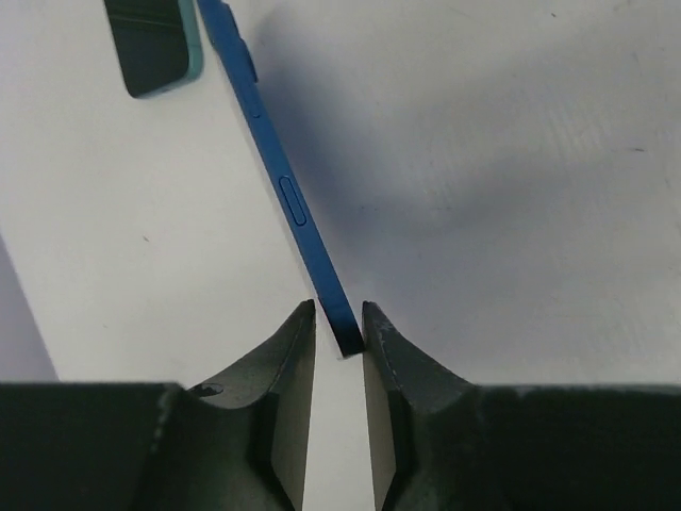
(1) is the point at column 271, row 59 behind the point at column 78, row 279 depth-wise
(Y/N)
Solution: N
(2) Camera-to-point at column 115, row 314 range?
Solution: That's 369 mm.
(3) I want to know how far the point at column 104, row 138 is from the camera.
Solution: That's 301 mm.
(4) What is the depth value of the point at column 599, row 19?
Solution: Close to 122 mm.
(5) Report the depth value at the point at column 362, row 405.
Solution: Approximately 219 mm.
